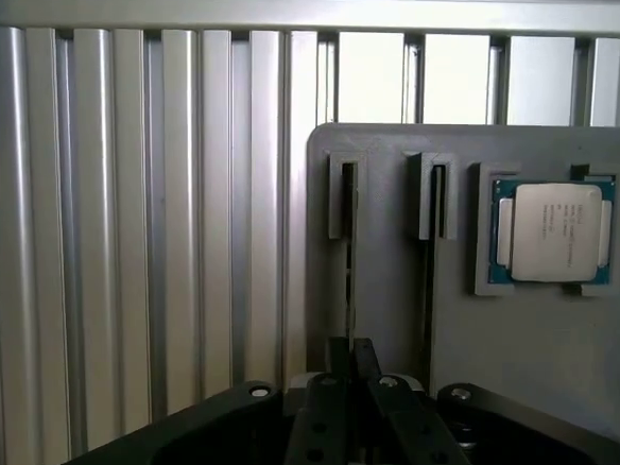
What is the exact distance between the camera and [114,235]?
0.651 feet

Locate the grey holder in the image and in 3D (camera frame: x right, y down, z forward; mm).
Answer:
(463, 344), at (72, 52, 193)

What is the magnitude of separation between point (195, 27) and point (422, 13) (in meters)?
0.104

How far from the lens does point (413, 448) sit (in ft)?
0.252

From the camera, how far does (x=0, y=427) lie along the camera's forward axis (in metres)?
0.206

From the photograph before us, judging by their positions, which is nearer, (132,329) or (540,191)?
(540,191)

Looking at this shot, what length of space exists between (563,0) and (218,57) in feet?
0.529

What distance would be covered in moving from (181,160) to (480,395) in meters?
0.156

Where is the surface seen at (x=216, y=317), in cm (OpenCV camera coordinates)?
(-4.5, 4.1, 20.0)

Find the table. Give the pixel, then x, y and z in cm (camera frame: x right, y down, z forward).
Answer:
(136,237), at (-8.2, 0.2, 19.7)

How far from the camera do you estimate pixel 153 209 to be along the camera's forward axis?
19.7 centimetres

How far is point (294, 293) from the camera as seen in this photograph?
0.198 metres

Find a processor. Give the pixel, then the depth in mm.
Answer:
[555,233], 175 mm

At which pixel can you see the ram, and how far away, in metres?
(347, 280), 0.192 metres

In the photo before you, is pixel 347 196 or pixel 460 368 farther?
pixel 460 368

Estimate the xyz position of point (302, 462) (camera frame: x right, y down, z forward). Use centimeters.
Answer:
(-0.1, 4.1, 7.4)

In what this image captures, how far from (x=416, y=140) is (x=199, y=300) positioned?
126 mm

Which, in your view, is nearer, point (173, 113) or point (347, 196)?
point (347, 196)

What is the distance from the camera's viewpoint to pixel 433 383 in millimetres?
187

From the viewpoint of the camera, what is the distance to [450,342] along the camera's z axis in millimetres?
193

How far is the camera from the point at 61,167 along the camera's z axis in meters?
0.195
